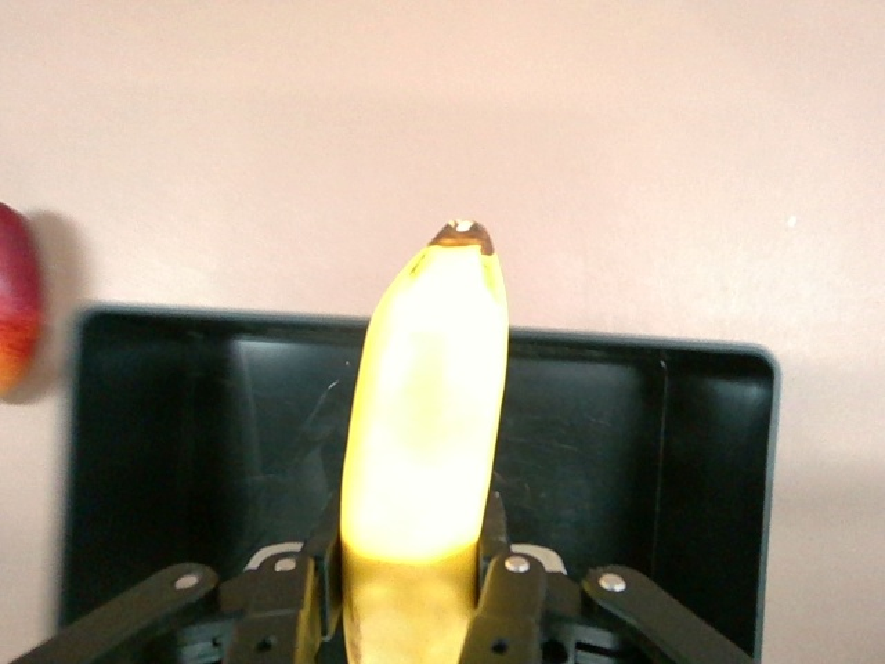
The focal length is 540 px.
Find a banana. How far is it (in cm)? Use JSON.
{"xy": [425, 415], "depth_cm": 13.0}
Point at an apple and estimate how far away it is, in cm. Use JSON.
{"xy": [20, 266], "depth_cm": 30.6}
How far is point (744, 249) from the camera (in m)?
0.33
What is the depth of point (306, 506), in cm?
33.4
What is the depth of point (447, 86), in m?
0.33
